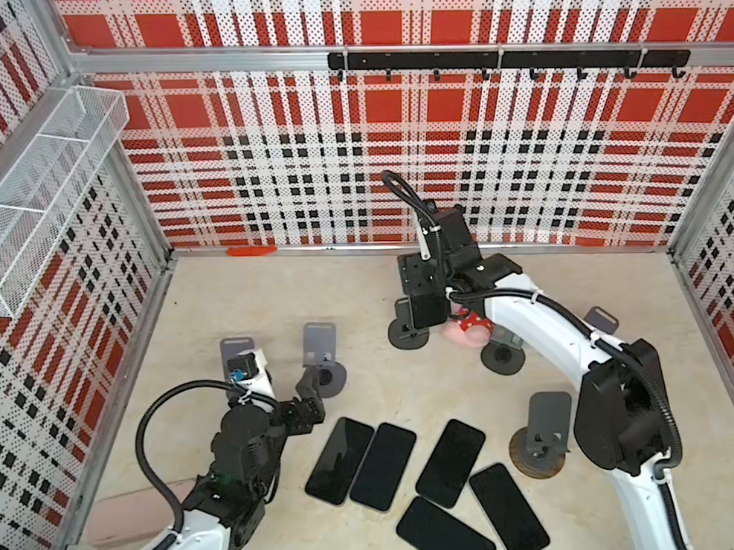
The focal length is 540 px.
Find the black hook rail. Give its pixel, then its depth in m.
(387, 62), 0.894 m
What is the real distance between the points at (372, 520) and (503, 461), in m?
0.238
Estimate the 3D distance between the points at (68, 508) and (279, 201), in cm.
69.7
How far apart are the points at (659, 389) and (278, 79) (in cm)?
79.0
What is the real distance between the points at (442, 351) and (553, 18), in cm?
60.6
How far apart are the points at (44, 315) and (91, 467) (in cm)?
28.7
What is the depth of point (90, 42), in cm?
90.4
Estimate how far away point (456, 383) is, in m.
1.022
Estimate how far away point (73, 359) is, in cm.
94.9
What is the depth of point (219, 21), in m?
0.882
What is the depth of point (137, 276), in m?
1.186
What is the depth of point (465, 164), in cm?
112.9
